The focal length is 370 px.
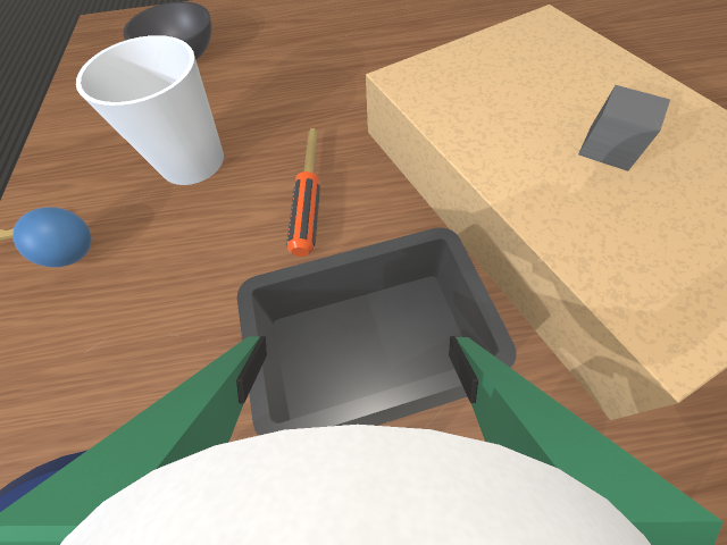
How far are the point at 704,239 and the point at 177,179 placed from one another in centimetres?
33.4

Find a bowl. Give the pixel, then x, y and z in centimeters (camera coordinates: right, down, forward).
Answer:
(174, 24), at (-19.7, -25.8, 38.0)

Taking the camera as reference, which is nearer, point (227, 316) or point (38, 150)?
point (227, 316)

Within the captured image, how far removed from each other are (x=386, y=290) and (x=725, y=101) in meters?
0.336

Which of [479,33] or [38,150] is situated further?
[38,150]

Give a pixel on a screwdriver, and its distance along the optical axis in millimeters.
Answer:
(304, 204), 248 millimeters

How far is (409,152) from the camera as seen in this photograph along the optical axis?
0.257 metres

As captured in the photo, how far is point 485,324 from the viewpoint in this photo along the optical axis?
0.175 m

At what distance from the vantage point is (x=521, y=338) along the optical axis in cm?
21.5

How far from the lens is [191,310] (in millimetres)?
234

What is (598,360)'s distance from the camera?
17.9cm

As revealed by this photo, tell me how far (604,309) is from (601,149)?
9.7 cm

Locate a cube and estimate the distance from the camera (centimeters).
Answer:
[625, 127], 19.0 centimeters

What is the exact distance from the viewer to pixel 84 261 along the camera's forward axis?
0.257 m

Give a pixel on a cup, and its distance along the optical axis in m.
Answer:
[159,117], 0.228 m

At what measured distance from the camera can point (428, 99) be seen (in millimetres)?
245

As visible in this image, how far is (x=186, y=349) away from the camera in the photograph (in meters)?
0.222

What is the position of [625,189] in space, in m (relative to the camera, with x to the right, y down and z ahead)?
(0.144, -0.046, 0.200)

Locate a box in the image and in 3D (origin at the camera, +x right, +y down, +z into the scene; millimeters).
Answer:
(566, 212), at (108, -32, 194)

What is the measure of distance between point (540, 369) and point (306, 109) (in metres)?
0.278

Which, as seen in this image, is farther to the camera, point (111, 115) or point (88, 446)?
point (111, 115)

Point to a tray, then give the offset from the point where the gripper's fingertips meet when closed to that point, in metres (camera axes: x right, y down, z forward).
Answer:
(367, 333), offset (0.004, 0.009, 0.084)

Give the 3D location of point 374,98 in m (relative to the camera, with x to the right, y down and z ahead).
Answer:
(0.008, -0.128, 0.268)
